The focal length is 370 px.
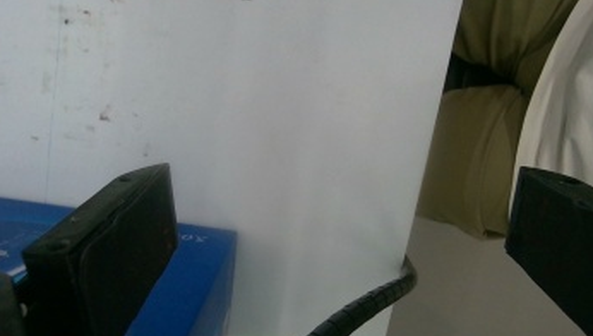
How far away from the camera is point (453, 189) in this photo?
1.368 ft

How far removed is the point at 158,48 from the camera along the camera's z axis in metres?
0.282

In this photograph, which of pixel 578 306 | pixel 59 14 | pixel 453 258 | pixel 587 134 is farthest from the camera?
pixel 453 258

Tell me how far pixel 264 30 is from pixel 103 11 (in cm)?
12.2

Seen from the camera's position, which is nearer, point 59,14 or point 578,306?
point 578,306

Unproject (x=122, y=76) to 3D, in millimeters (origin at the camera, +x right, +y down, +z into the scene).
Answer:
(-134, -71, 286)

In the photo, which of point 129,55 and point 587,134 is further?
point 587,134

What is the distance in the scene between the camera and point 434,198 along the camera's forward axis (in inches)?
17.25

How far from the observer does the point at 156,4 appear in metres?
0.277

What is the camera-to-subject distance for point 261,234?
308 millimetres

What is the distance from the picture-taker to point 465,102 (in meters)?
0.431

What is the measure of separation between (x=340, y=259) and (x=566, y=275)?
0.240m

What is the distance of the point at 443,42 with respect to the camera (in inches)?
11.07

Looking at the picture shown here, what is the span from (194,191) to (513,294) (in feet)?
3.262

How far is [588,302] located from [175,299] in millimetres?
190

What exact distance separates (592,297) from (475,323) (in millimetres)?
1097

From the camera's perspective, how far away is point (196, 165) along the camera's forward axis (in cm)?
29.8

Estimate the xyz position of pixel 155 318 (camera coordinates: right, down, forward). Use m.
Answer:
(-0.072, 0.076, 0.192)

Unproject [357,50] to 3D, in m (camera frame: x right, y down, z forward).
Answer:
(0.047, -0.090, 0.282)

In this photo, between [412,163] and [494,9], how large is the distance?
0.754ft

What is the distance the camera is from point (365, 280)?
0.314 meters

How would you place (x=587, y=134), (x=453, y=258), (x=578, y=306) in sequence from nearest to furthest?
(x=578, y=306), (x=587, y=134), (x=453, y=258)
